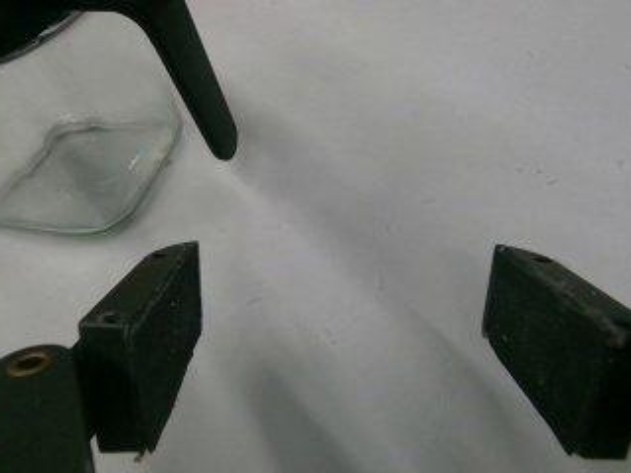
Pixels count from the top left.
more distant: pixel (422, 418) or pixel (375, 54) - pixel (375, 54)
pixel (578, 136) depth (from camera) - 16 cm
pixel (533, 81) farther than pixel (257, 209) by - 3 cm
measured depth of pixel (422, 123) - 17 cm
